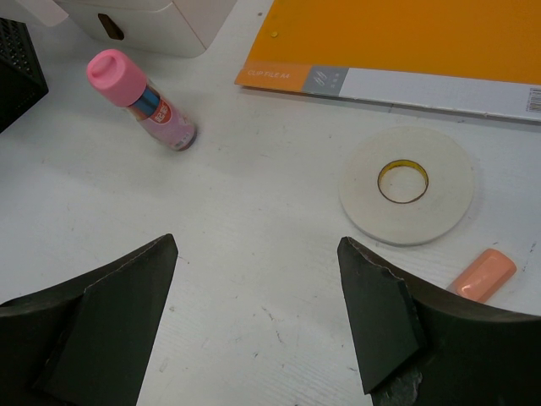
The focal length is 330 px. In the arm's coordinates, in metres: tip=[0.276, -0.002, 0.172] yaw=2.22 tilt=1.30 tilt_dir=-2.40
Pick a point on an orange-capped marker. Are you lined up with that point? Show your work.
Orange-capped marker: at (487, 274)
Going straight down, the gripper lands at: (322, 293)
Gap right in the picture ≈ 0.125 m
Gap up in the picture ≈ 0.006 m
Picture right, in the arm's axes = (cos(yaw), sin(yaw)) = (cos(2.22), sin(2.22)) = (-0.605, 0.797)
Picture up, in the arm's axes = (-sin(yaw), cos(yaw)) = (-0.797, -0.605)
Move = gap right * picture right + gap up * picture up = 0.125 * (-0.605, 0.797) + 0.006 * (-0.797, -0.605) = (-0.080, 0.096) m
New position = tip + move = (0.276, -0.002) + (-0.080, 0.096) = (0.196, 0.094) m
Distance to move = sqrt((-0.080)^2 + 0.096^2) = 0.125 m
Lined up (within 0.02 m)? 0.125 >= 0.02, so no
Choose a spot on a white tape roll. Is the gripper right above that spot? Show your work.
White tape roll: at (412, 223)
Going straight down, the gripper lands at: (322, 293)
Gap right in the picture ≈ 0.081 m
Gap up in the picture ≈ 0.052 m
Picture right, in the arm's axes = (cos(yaw), sin(yaw)) = (cos(2.22), sin(2.22)) = (-0.605, 0.797)
Picture up, in the arm's axes = (-sin(yaw), cos(yaw)) = (-0.797, -0.605)
Move = gap right * picture right + gap up * picture up = 0.081 * (-0.605, 0.797) + 0.052 * (-0.797, -0.605) = (-0.090, 0.033) m
New position = tip + move = (0.276, -0.002) + (-0.090, 0.033) = (0.186, 0.031) m
Distance to move = sqrt((-0.090)^2 + 0.033^2) = 0.096 m
Lined up (within 0.02 m)? 0.096 >= 0.02, so no
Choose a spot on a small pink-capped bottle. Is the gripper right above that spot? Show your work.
Small pink-capped bottle: at (113, 74)
Going straight down, the gripper lands at: (322, 293)
Gap right in the picture ≈ -0.151 m
Gap up in the picture ≈ 0.177 m
Picture right, in the arm's axes = (cos(yaw), sin(yaw)) = (cos(2.22), sin(2.22)) = (-0.605, 0.797)
Picture up, in the arm's axes = (-sin(yaw), cos(yaw)) = (-0.797, -0.605)
Move = gap right * picture right + gap up * picture up = -0.151 * (-0.605, 0.797) + 0.177 * (-0.797, -0.605) = (-0.050, -0.227) m
New position = tip + move = (0.276, -0.002) + (-0.050, -0.227) = (0.226, -0.229) m
Distance to move = sqrt((-0.050)^2 + (-0.227)^2) = 0.232 m
Lined up (within 0.02 m)? 0.232 >= 0.02, so no
